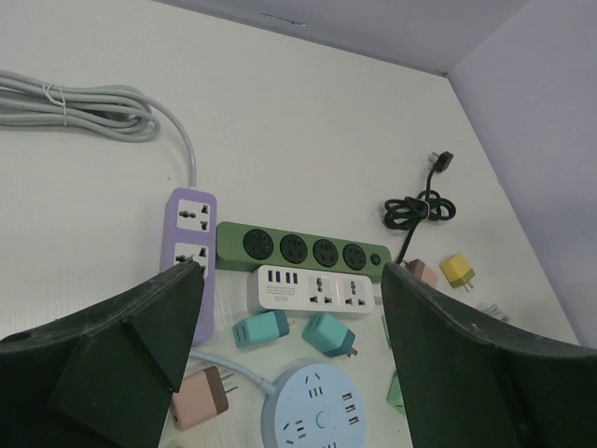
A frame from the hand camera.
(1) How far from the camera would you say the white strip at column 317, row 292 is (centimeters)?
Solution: Somewhere near 41.9 cm.
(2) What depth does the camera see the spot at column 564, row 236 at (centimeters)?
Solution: 75.7 cm from the camera.
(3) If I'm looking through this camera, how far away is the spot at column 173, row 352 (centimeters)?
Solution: The spot at column 173, row 352 sits about 11.5 cm away.
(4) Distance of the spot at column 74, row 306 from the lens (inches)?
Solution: The camera is 12.6 in from the spot at column 74, row 306.
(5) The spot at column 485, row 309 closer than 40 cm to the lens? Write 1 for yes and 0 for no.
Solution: 0
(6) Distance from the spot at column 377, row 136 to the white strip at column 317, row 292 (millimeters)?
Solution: About 355 mm apart.
